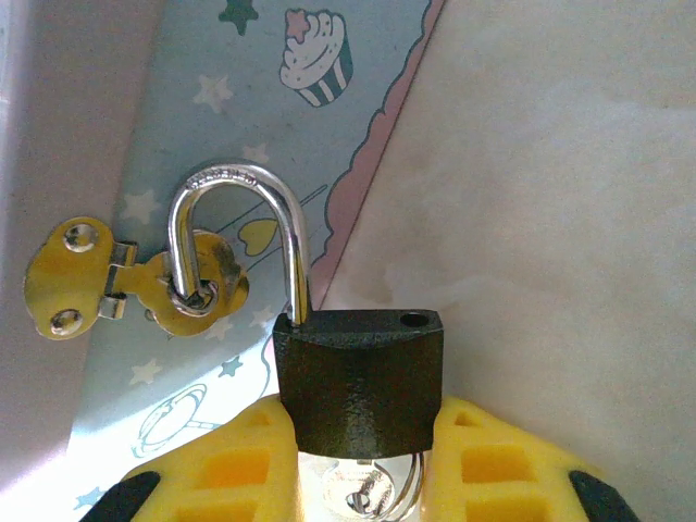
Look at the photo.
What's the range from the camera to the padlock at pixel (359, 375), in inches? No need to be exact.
3 inches.

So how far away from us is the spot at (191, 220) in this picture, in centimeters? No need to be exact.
9 centimeters.

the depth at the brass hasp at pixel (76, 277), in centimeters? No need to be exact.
8 centimeters.

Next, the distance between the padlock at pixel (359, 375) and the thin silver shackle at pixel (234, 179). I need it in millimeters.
44 millimeters.

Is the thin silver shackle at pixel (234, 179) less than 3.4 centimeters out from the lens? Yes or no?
No.

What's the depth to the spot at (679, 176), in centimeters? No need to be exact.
7 centimeters.

